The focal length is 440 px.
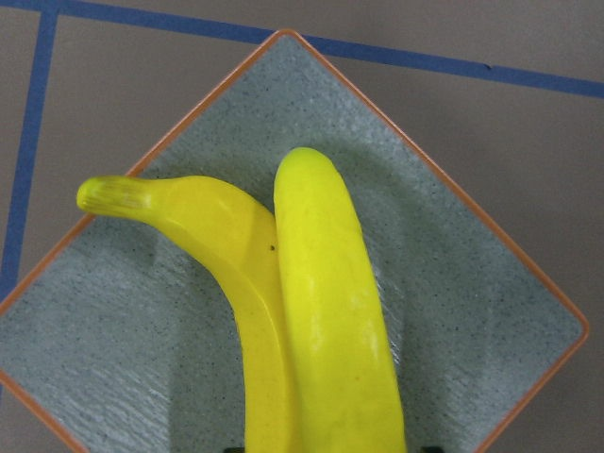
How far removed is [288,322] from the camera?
5.77 inches

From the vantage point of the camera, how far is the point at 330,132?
215mm

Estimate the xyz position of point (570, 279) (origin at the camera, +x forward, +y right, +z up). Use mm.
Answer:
(279, 172, -33)

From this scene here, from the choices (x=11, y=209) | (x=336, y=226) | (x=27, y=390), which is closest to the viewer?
(x=336, y=226)

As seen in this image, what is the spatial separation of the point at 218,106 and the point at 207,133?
14 millimetres

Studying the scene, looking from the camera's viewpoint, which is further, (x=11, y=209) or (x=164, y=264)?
(x=11, y=209)

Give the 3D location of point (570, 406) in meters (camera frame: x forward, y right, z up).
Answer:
(0.277, 0.171, -0.113)

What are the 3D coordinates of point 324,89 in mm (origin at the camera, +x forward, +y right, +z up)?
(210, 11, 67)

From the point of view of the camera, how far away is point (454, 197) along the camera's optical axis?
0.213m

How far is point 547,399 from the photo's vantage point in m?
0.276

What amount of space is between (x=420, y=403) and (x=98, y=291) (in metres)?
0.166

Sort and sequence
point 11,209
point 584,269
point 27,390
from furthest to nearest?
point 584,269
point 11,209
point 27,390

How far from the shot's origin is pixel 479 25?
0.278 m

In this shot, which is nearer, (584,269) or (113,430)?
(113,430)

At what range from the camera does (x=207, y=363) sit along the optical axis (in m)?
0.219

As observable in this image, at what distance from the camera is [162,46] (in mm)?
267

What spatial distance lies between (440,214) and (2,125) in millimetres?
257

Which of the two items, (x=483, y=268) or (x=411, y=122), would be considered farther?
(x=411, y=122)

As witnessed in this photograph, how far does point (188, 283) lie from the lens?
0.717ft

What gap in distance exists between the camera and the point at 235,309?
7.85 inches

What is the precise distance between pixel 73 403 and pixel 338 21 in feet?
0.842

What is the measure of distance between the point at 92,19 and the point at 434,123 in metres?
0.219

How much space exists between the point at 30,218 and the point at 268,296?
0.168m
